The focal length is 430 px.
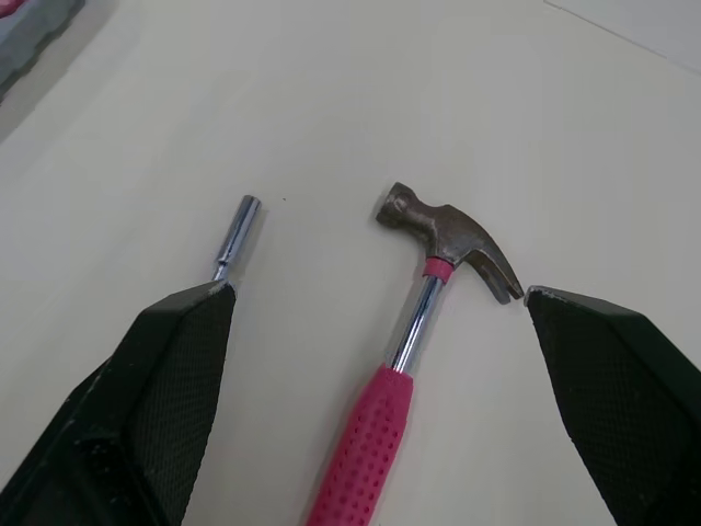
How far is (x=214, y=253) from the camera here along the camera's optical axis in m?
0.181

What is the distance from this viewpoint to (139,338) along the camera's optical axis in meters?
0.067

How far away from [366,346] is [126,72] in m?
0.163

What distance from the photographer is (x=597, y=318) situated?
0.244 ft

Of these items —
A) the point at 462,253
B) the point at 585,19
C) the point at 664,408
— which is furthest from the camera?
the point at 585,19

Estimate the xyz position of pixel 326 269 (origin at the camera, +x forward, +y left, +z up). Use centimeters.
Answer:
(18.7, 1.1, -0.1)

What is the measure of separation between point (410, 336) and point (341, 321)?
1.16 inches

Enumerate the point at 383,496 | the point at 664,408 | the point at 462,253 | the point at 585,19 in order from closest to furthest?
the point at 664,408
the point at 383,496
the point at 462,253
the point at 585,19

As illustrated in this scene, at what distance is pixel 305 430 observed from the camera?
0.542 feet

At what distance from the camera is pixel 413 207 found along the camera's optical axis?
0.189m

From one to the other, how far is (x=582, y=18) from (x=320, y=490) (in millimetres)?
299

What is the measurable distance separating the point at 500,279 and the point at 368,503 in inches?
4.13

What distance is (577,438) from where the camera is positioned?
8.1 centimetres

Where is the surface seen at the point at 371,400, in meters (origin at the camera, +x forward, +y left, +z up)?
(0.160, -0.008, -0.050)

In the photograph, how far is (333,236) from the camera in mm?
192

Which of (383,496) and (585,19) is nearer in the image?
(383,496)

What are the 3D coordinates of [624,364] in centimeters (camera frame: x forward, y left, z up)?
(6.7, -4.3, -1.6)

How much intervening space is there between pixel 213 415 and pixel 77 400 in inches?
1.23

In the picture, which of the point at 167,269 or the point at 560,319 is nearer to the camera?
the point at 560,319

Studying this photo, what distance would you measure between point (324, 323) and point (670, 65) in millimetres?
266

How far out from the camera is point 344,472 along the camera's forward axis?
14.9cm

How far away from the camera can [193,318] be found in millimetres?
75

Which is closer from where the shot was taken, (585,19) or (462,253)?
(462,253)
